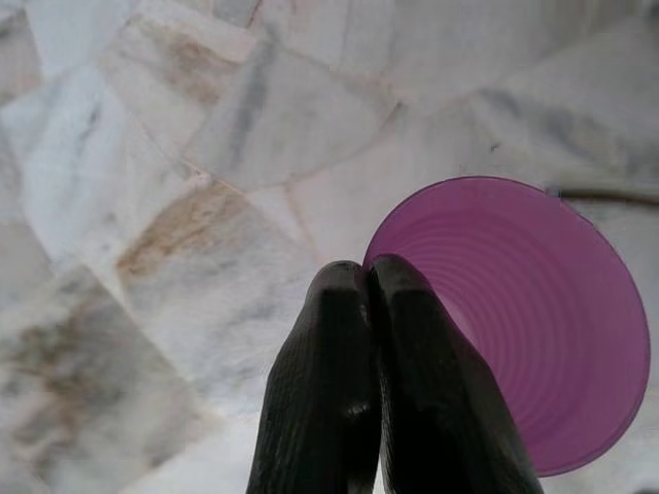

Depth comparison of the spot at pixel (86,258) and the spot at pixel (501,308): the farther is the spot at pixel (86,258).
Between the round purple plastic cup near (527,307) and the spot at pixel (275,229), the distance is 26 inches.
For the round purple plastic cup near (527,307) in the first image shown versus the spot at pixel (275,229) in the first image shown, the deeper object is the spot at pixel (275,229) in the first image shown.
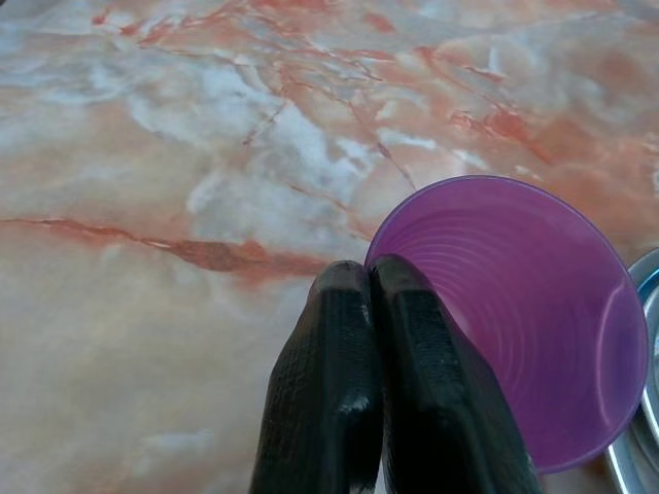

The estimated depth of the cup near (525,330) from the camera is 6 inches.
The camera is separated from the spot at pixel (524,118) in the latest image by 11 inches.
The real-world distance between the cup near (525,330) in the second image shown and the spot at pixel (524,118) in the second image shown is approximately 7 inches.
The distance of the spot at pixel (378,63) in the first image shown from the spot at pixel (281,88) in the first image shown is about 8 inches.
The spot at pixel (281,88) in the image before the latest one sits 33 inches from the camera.
